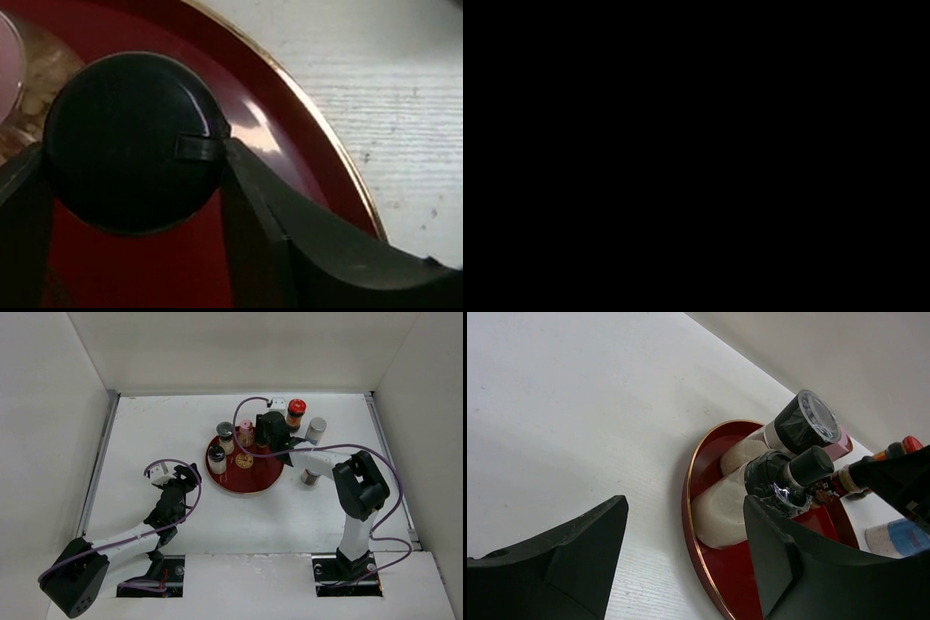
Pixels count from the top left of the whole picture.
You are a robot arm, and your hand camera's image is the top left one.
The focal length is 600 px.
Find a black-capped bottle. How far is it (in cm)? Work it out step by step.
Position in the image: (128, 129)
Opposite edges: (70, 209), (199, 80)
Apparent size = √((199 − 70)² + (209 − 80)²) = 182 px
Physical size ≈ 4.0 cm
Depth = focal length × physical size ÷ apparent size = 600 × 4.0 ÷ 182 = 13.2 cm
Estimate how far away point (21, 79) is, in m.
0.17
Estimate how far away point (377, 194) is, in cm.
22.8
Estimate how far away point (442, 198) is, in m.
0.23
